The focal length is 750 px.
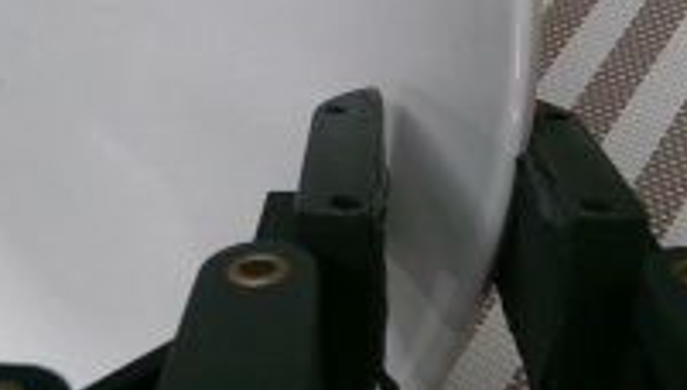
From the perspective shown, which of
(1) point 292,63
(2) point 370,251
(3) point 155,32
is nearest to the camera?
(2) point 370,251

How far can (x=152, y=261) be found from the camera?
15.9 centimetres

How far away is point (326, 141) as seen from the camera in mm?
87

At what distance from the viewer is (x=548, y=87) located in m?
0.184

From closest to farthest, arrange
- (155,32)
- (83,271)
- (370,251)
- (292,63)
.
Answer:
(370,251)
(292,63)
(155,32)
(83,271)

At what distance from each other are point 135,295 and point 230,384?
0.372 ft

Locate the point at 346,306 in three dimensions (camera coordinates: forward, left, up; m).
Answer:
(0.077, 0.000, -0.011)

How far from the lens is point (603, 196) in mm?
73

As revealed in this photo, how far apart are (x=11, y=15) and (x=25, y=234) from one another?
2.07 inches

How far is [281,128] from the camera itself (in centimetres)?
12.3

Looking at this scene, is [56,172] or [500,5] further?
[56,172]

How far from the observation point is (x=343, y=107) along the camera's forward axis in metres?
0.096

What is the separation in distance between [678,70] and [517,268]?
4.47 inches

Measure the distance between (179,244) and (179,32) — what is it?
0.042m

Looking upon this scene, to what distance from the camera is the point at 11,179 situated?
0.185 m

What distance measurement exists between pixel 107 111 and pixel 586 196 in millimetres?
118

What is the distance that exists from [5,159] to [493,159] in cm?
14.1

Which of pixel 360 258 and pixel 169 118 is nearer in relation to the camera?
pixel 360 258

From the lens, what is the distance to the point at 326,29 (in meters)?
0.109

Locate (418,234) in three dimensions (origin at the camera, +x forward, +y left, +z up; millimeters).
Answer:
(96, -10, -5)

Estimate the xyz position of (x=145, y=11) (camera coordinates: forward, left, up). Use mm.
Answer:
(148, 40, 37)

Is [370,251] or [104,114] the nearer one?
[370,251]

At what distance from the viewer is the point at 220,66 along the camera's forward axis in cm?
13.3
